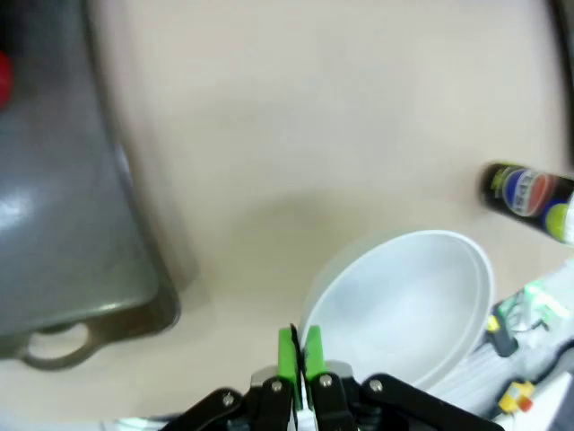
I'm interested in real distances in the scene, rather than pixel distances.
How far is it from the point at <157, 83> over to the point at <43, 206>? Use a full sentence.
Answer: The actual distance between the point at <157, 83> and the point at <43, 206> is close to 12.0 centimeters.
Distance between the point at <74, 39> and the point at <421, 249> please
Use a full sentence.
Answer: A string stretched from the point at <74, 39> to the point at <421, 249> would measure 24.2 centimeters.
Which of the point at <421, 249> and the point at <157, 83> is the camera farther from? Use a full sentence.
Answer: In this photo, of the point at <421, 249> and the point at <157, 83>, the more distant one is the point at <157, 83>.
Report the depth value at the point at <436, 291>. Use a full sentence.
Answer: The camera's distance to the point at <436, 291> comes out to 16.1 centimeters.
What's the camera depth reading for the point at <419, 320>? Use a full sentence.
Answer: The picture puts the point at <419, 320> at a depth of 16.8 centimeters.
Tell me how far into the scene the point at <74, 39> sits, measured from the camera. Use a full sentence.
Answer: The camera sees the point at <74, 39> at a depth of 15.8 centimeters.
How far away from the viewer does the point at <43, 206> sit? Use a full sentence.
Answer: Looking through the camera, the point at <43, 206> is about 19.0 centimeters away.
